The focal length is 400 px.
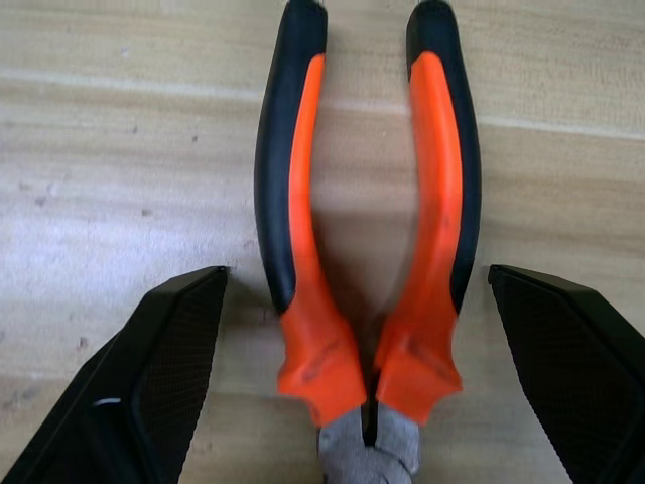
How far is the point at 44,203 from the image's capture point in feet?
0.33

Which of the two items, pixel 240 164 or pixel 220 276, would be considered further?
pixel 240 164

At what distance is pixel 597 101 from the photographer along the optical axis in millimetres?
120

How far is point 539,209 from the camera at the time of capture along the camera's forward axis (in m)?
0.11

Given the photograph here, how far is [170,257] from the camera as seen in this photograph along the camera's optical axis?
0.341 feet

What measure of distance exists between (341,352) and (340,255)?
1.11 inches

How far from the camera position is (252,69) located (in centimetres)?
11.1

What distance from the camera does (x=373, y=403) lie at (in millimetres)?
91

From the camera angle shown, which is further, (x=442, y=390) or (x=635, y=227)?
(x=635, y=227)

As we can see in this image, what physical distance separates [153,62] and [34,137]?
3.7cm

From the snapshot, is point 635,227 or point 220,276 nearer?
point 220,276

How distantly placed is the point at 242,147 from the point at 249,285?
0.04 meters

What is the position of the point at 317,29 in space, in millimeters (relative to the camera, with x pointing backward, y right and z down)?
(-95, 0, -51)

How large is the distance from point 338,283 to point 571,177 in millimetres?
76

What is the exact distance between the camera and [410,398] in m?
0.09

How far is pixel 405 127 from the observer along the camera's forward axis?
11.3 cm

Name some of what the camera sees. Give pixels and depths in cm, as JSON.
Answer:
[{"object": "pliers", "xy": [435, 233], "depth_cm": 9.4}]

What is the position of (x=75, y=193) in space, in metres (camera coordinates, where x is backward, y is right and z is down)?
(-0.104, -0.065, -0.012)
